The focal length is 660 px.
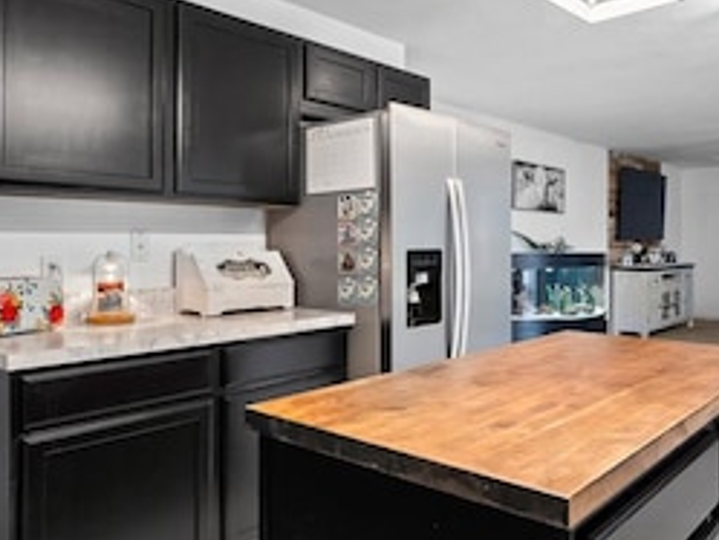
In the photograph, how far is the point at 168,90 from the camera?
258cm

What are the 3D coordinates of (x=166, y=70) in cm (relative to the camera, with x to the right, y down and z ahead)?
(-70, -76, 257)

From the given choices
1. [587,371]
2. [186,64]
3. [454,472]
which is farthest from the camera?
[186,64]

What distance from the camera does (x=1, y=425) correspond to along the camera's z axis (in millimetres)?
2060

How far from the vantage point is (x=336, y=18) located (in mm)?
3472

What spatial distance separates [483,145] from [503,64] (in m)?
1.44

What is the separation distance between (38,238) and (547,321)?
14.6ft

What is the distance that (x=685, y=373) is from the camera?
1.54 m

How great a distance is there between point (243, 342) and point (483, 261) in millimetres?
1258

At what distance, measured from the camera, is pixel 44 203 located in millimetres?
2619

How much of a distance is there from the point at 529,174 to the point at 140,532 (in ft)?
18.4

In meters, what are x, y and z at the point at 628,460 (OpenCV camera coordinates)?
(0.41, 0.28, 0.97)

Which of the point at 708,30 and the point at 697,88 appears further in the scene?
the point at 697,88

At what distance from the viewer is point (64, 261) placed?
269cm

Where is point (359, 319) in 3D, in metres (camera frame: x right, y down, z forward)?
(0.03, 0.19, 2.83)

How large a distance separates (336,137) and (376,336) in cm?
89

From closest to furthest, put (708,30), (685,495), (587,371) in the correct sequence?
(685,495), (587,371), (708,30)

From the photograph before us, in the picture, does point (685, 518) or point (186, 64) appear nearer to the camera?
point (685, 518)

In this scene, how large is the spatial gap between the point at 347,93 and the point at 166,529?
200cm

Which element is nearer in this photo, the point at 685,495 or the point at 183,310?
the point at 685,495

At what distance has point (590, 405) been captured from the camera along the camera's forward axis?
1.28m

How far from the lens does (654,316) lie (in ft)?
26.7

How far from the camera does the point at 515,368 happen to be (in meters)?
1.66
